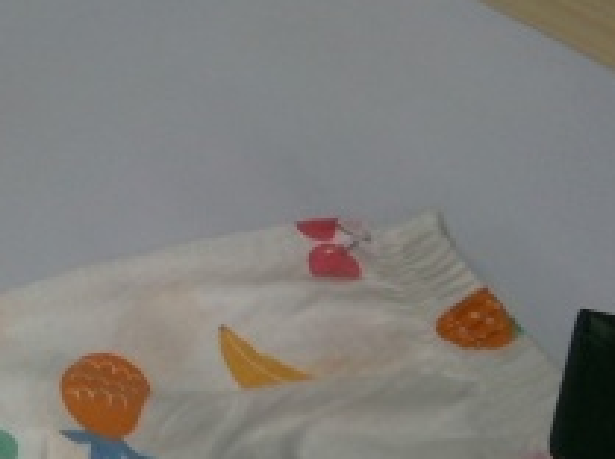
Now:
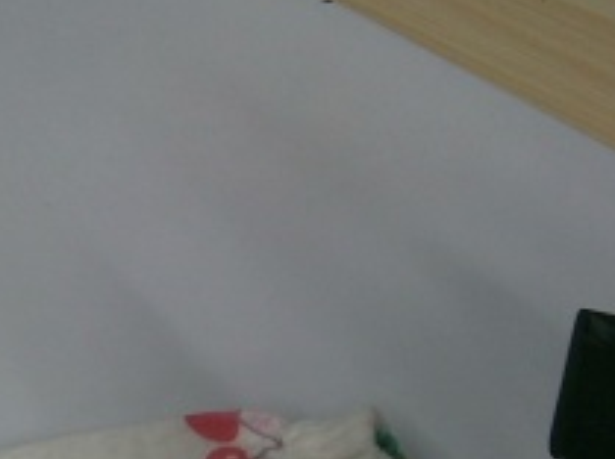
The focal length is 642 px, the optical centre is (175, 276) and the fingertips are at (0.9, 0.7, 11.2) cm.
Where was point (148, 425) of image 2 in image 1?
[265, 230]
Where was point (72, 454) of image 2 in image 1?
[205, 249]
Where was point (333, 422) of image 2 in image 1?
[407, 218]
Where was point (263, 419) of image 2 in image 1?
[355, 223]
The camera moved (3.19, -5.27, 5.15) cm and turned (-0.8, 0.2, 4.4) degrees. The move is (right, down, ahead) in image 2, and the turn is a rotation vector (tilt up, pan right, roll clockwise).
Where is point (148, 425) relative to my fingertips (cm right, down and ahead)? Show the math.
Same point in image 1: (265, 230)
Lens distortion: small
With the camera's turn undone = (265, 230) rotated by (0.8, -0.2, -4.4) degrees = (259, 214)
Shift in y = 214 - 425 = -211 px
Pixels from centre = 214 - 276 = -62 px
Depth = (focal length · move down - pixels from centre · move ahead) / shift = (642 · (-5.27) - (-62) · 5.15) / (-211) = (-3383.34 - (-319.3)) / (-211) = -3064.04 / (-211) = 14.5 cm
Right of the camera = (x - centre x) · depth / focal length = (148 - 175) · 14.5 / 642 = -0.6 cm
Down from the camera = (y - centre y) · depth / focal length = (425 - 276) · 14.5 / 642 = 3.4 cm
From the fingertips = (right, down, depth) - fingertips = (-0.6, 3.4, 14.5) - (0.9, 0.7, 11.2) = (-1.5, 2.7, 3.3) cm
Is that point where the fingertips would close? no
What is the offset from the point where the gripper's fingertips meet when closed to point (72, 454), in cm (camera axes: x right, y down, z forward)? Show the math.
Same point in image 1: (205, 249)
Lens distortion: small
With the camera's turn undone = (205, 249) rotated by (0.8, -0.2, -4.4) degrees = (200, 238)
Shift in y = 238 - 454 = -216 px
Pixels from centre = 238 - 276 = -38 px
Depth = (focal length · move down - pixels from centre · move ahead) / shift = (642 · (-5.27) - (-38) · 5.15) / (-216) = (-3383.34 - (-195.7)) / (-216) = -3187.64 / (-216) = 14.8 cm
Right of the camera = (x - centre x) · depth / focal length = (72 - 175) · 14.8 / 642 = -2.4 cm
Down from the camera = (y - centre y) · depth / focal length = (454 - 276) · 14.8 / 642 = 4.1 cm
From the fingertips = (right, down, depth) - fingertips = (-2.4, 4.1, 14.8) - (0.9, 0.7, 11.2) = (-3.3, 3.4, 3.6) cm
Is that point where the fingertips would close? no
